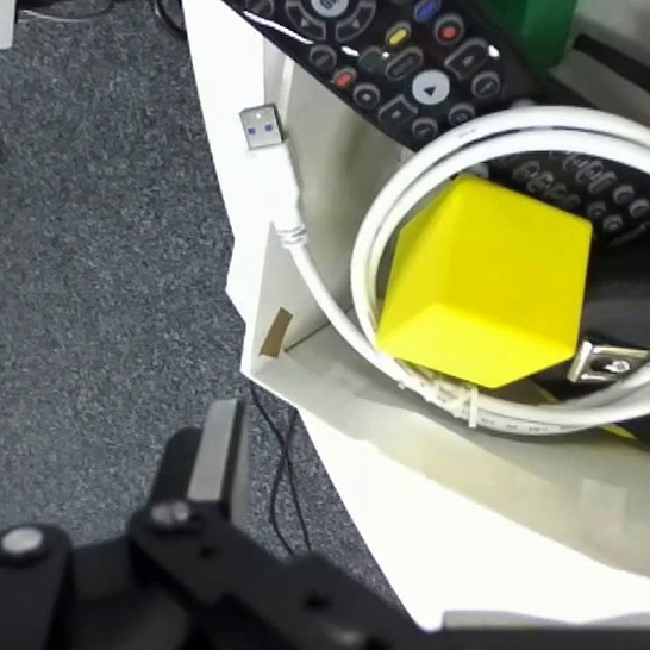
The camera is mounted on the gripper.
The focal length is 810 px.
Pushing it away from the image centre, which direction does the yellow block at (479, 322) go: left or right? Right.
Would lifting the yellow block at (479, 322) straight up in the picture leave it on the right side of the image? Yes.
